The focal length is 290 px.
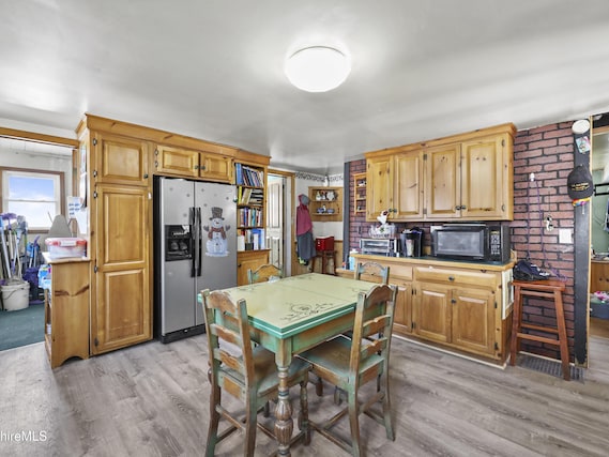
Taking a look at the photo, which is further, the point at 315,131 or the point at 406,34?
the point at 315,131

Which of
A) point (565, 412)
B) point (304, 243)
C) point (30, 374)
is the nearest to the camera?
point (565, 412)

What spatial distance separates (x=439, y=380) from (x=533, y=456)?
0.85 meters

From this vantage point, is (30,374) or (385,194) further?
(385,194)

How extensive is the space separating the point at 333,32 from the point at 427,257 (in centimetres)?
258

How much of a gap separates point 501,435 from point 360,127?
2.79 meters

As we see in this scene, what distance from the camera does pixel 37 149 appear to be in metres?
4.73

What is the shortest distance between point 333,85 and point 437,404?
2375 mm

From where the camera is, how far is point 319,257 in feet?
19.3

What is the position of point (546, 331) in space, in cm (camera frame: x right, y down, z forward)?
(229, 97, 268)

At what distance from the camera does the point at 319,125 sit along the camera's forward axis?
10.1 ft

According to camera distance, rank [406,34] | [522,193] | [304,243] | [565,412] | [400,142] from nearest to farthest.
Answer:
[406,34]
[565,412]
[522,193]
[400,142]
[304,243]

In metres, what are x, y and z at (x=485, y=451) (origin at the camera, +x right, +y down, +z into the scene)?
(1.06, 1.30, 1.66)

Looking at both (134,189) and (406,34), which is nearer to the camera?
(406,34)

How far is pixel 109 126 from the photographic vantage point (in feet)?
9.54

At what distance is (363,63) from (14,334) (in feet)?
15.6

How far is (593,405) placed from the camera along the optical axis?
6.83 ft

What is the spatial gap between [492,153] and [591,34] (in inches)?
57.8

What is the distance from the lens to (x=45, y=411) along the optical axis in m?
2.04

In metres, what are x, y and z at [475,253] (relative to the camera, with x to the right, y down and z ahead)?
(1.74, 0.25, 2.88)

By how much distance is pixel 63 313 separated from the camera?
107 inches

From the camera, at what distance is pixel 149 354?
2937 millimetres

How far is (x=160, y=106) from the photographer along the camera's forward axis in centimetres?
259
